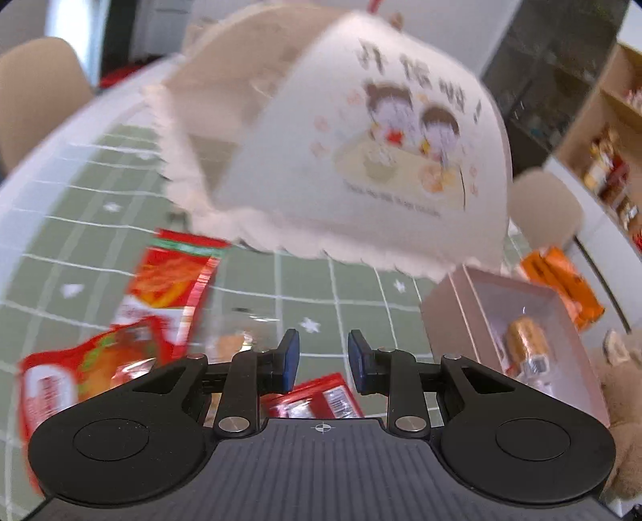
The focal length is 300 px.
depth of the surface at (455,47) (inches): 54.4
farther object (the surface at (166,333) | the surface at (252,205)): surface at (252,205)
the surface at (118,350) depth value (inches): 5.7
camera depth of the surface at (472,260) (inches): 13.7
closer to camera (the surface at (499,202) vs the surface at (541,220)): surface at (499,202)
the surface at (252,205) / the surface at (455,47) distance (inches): 75.9
